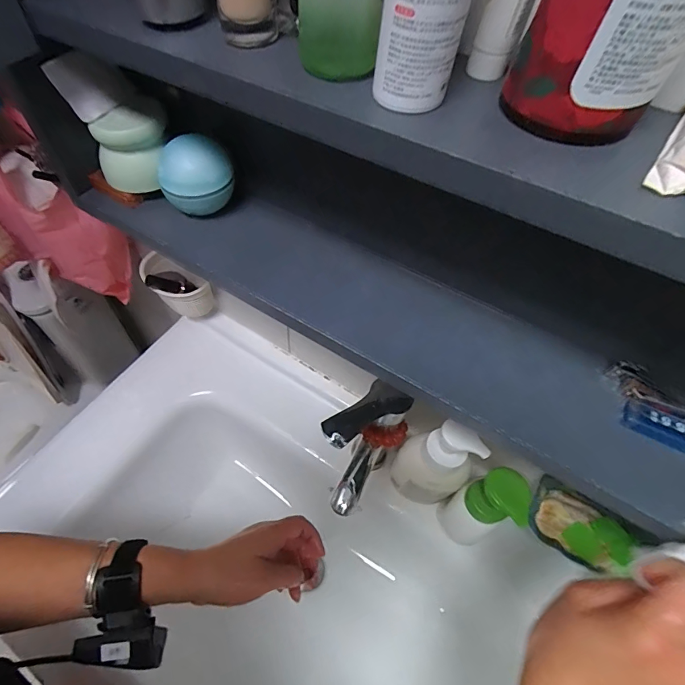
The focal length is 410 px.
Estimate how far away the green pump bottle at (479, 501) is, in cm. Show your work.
Edges: (439, 520), (532, 491)
Real size ≈ 11.2 cm
Apparent size = √((532 − 439)² + (520 − 491)²) = 97 px
Depth = focal length × real size ÷ apparent size = 410 × 11.2 ÷ 97 = 47.3 cm
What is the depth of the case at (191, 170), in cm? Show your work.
Edges: (195, 134), (195, 217)
Real size ≈ 7.8 cm
Apparent size = 217 − 134 = 83 px
Depth = focal length × real size ÷ apparent size = 410 × 7.8 ÷ 83 = 38.5 cm
